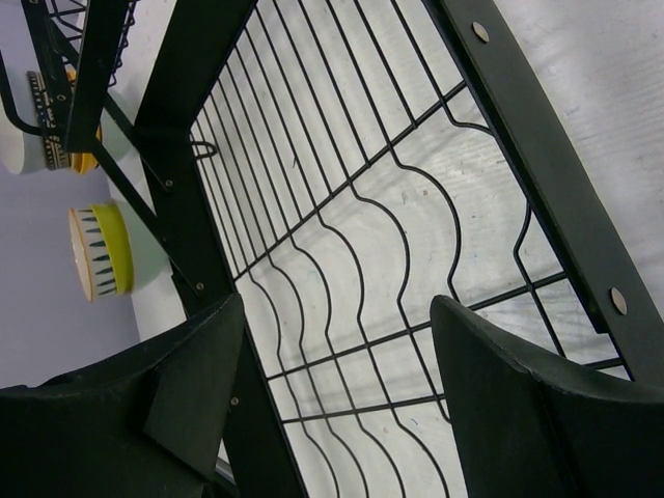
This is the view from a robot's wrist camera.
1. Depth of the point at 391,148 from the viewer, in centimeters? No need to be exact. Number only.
24
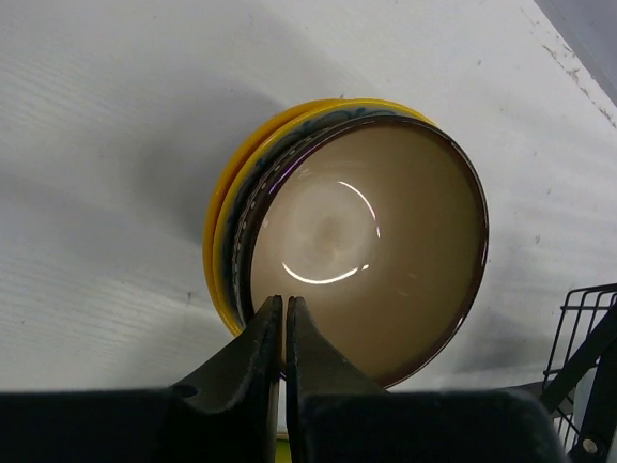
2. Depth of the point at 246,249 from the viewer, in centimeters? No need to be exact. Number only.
14
